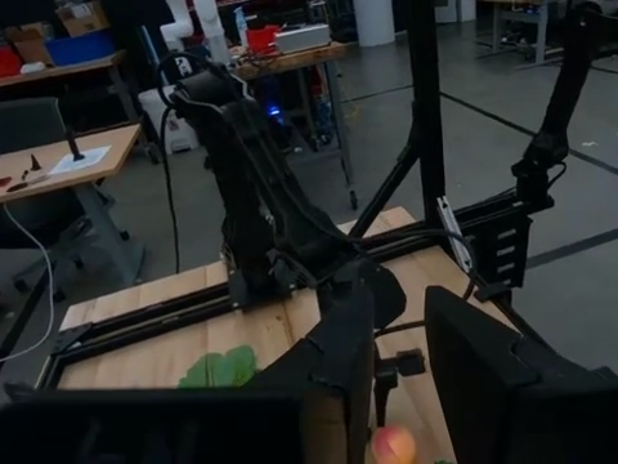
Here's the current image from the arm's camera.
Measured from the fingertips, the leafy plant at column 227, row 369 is 40.8 cm away.
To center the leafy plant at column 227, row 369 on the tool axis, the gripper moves 16.3 cm left and 24.1 cm down.
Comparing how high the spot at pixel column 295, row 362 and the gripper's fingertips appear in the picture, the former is lower.
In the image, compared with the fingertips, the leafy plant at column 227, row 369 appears lower.
